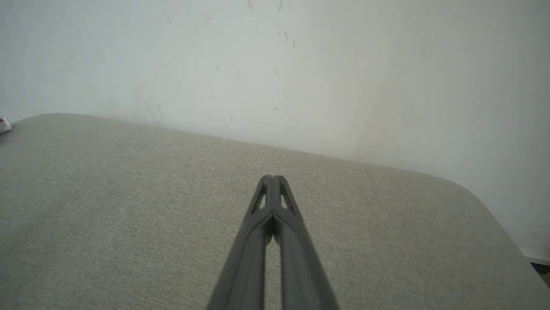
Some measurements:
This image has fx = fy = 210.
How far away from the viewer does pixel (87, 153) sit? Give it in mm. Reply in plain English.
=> Relative to the camera, pixel (87, 153) sits at a depth of 367 millimetres.
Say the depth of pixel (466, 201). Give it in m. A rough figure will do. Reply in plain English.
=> The camera sees pixel (466, 201) at a depth of 0.37 metres.
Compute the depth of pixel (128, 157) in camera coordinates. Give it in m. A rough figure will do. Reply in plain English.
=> Looking through the camera, pixel (128, 157) is about 0.37 metres away.
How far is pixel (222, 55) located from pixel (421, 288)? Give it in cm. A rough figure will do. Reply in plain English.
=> The 3D distance between pixel (222, 55) and pixel (421, 288) comes to 54 centimetres.
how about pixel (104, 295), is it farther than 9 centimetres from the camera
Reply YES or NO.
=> YES.
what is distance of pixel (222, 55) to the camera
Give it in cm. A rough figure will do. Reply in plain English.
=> Along the camera's viewing axis, pixel (222, 55) is 49 centimetres out.
